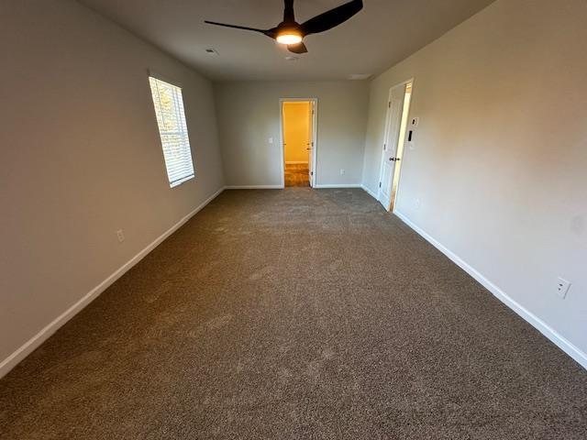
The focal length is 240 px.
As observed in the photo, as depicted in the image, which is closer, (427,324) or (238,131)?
(427,324)

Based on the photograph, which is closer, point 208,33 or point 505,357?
point 505,357

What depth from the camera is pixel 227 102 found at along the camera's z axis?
535 cm

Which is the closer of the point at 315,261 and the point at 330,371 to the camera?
the point at 330,371

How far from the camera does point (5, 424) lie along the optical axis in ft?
3.95

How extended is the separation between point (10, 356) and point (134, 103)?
8.03 ft

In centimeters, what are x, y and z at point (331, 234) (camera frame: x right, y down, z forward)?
(54, 20, 342)

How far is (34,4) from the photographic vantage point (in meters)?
1.64

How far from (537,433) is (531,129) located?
1.91 metres

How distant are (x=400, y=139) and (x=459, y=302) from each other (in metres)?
2.84

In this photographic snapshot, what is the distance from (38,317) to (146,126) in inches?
85.5

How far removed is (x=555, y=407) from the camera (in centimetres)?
127

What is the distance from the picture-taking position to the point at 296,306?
6.64 feet

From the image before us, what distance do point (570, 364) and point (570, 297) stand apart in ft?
1.35

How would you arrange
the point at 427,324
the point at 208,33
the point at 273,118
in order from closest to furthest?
the point at 427,324 → the point at 208,33 → the point at 273,118

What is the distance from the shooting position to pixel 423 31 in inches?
103

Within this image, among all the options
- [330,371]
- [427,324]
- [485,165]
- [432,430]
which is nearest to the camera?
[432,430]

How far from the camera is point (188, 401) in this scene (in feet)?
4.31

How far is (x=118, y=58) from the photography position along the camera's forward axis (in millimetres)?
2439

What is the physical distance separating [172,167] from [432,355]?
12.3 feet

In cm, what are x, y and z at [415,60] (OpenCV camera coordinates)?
(169, -220, 332)

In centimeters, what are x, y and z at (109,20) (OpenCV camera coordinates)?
(-175, -190, 230)

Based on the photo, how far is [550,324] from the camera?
171cm
